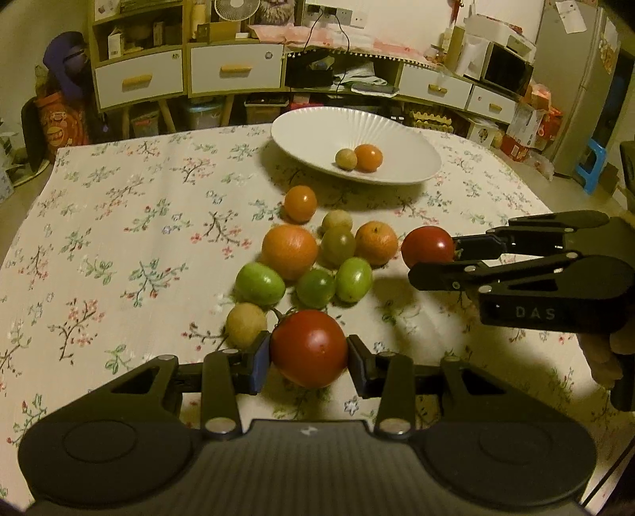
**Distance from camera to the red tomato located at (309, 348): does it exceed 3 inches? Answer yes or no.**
Yes

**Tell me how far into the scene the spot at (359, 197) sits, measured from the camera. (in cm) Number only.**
30.0

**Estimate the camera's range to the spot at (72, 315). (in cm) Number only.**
17.2

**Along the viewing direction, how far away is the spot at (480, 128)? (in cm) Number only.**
135.4

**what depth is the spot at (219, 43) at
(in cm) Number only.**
81.2

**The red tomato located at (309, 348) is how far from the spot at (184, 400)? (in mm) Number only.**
89

